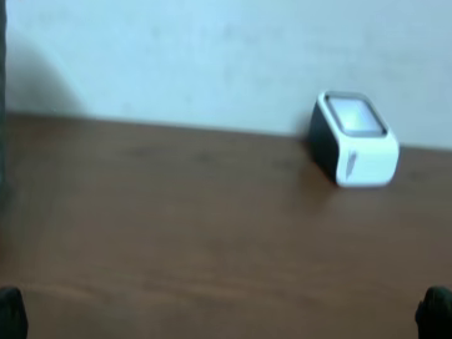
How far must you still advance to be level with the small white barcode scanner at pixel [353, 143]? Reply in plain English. Close to 15.2 inches.
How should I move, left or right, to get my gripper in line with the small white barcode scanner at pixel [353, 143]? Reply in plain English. Right.
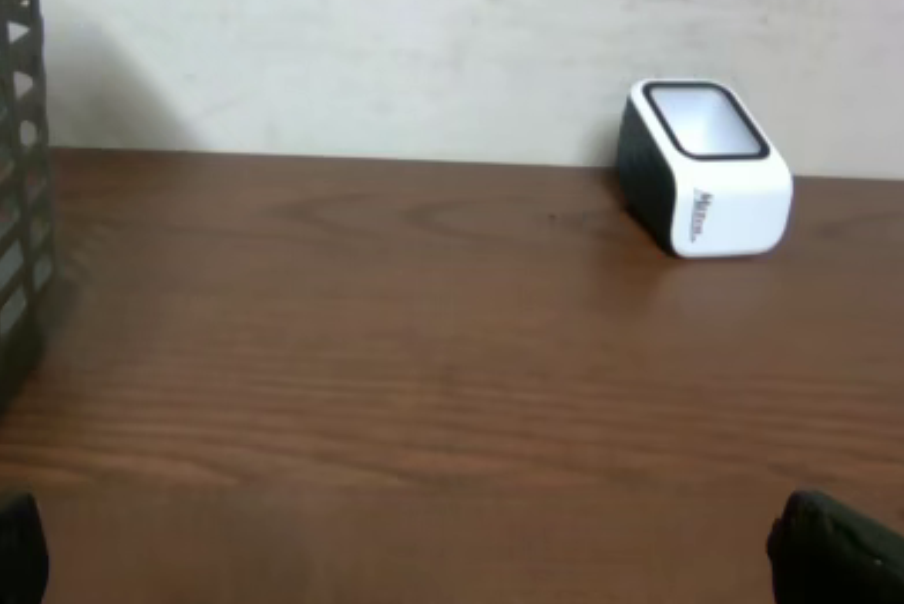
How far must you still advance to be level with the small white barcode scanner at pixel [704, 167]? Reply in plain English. Close to 15.3 inches.
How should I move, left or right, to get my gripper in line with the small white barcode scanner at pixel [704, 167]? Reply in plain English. Right.
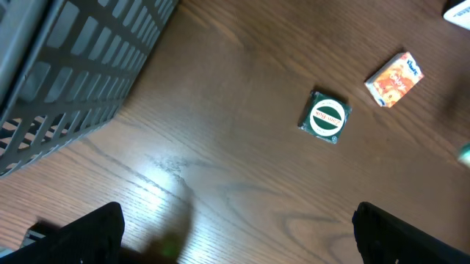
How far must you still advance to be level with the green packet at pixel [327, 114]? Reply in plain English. Close to 10.5 inches.
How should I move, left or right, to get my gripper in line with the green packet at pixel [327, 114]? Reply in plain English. Right.
